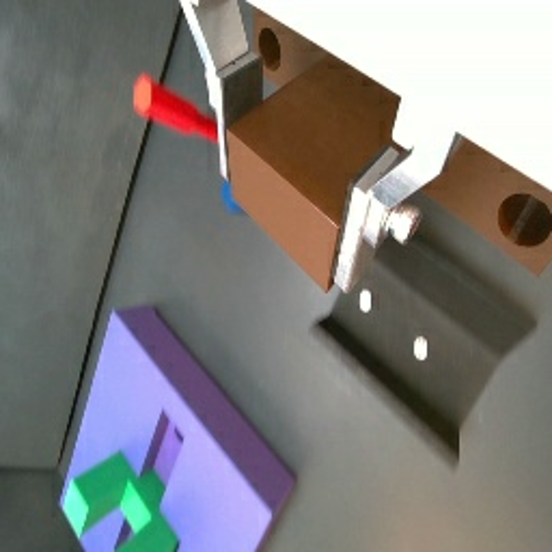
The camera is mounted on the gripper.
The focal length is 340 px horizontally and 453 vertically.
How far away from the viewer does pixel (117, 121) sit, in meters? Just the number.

0.387

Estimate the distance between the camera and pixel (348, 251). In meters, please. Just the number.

0.122

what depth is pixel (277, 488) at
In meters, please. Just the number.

0.306

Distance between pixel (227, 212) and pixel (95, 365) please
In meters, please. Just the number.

0.276

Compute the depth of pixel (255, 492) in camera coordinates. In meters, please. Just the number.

0.290

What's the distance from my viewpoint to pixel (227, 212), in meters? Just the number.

0.355

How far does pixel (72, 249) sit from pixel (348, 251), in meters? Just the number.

0.407

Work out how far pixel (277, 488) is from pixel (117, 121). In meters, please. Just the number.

0.343

